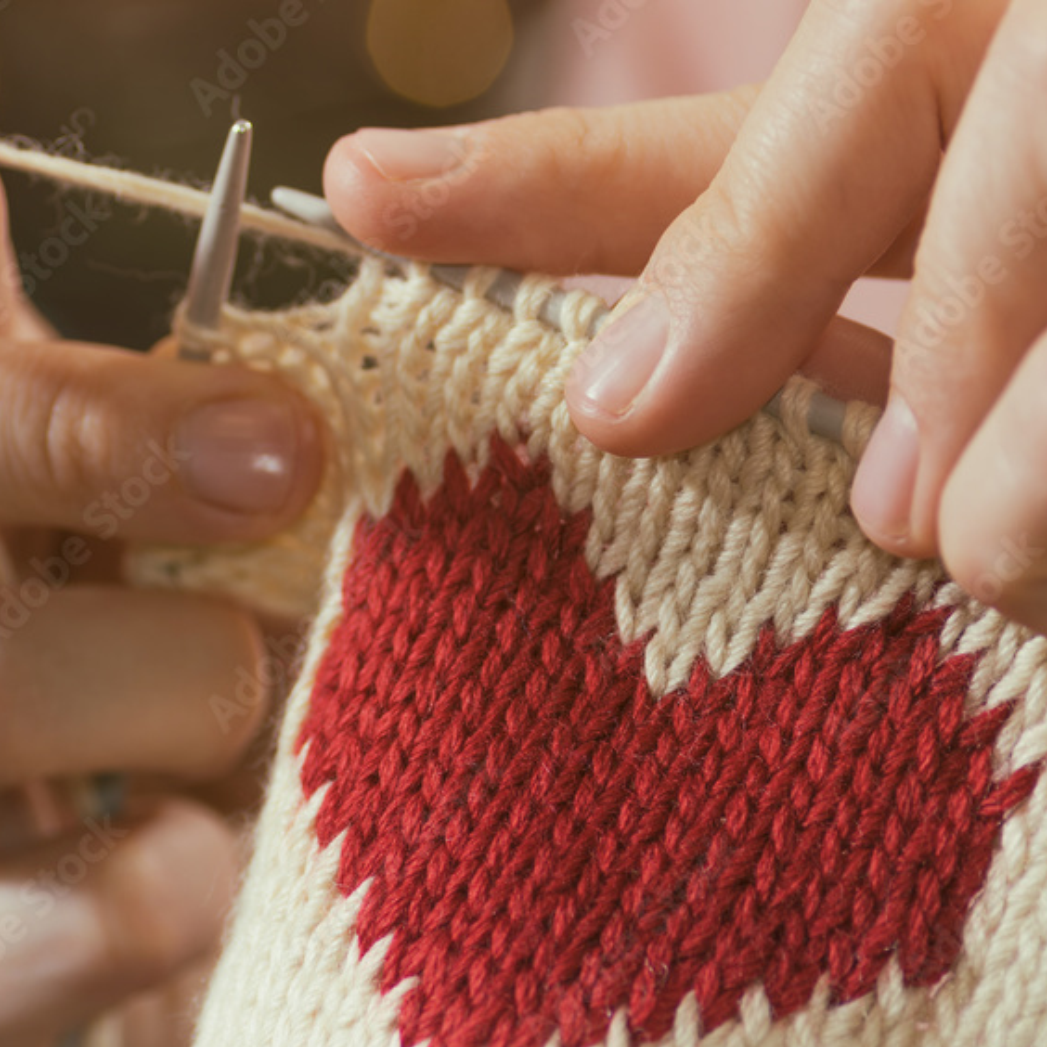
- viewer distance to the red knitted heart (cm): 13.1
